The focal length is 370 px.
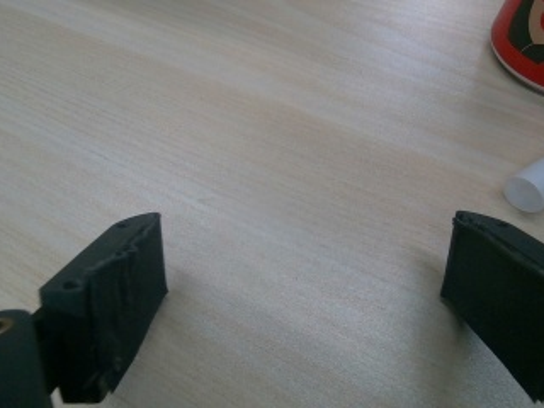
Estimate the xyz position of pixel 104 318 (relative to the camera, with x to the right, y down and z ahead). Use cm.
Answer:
(-2.9, 2.0, 6.3)

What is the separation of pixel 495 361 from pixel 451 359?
0.011m

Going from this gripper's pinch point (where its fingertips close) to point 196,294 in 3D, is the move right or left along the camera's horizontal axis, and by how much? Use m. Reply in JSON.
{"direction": "left", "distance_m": 0.030}

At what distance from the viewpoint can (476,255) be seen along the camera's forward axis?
76mm

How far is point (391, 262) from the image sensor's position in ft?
0.352

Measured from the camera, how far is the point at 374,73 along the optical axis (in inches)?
5.68

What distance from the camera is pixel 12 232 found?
4.54 inches

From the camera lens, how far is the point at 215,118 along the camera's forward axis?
0.445ft

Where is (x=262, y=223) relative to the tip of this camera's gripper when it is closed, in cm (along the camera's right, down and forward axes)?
(-1.2, 0.0, 0.2)

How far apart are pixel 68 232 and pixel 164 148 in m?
0.041

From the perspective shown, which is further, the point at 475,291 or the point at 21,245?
the point at 21,245

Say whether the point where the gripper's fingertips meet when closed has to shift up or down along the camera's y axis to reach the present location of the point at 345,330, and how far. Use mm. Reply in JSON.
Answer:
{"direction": "down", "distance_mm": 27}

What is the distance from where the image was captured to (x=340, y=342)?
0.097 metres

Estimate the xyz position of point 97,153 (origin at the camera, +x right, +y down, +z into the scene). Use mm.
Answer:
(-61, -18, 129)

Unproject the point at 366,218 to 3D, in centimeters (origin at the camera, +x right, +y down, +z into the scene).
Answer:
(2.9, 0.4, 11.4)

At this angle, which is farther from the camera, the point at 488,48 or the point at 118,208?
the point at 488,48

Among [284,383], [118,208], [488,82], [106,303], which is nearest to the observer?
[106,303]

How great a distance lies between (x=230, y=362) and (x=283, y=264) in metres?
0.030

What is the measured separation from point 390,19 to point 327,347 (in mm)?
139

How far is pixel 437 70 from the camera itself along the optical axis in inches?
5.68

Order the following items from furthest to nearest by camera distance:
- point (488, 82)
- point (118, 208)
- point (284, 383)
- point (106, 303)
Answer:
1. point (488, 82)
2. point (118, 208)
3. point (284, 383)
4. point (106, 303)

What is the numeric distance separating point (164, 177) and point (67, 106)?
0.053 metres

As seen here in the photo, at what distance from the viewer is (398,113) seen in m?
0.135

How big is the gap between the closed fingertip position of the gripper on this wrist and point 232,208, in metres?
0.022

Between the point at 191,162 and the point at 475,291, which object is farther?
the point at 191,162

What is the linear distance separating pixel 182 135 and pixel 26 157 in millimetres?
55

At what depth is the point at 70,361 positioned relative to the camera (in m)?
0.061
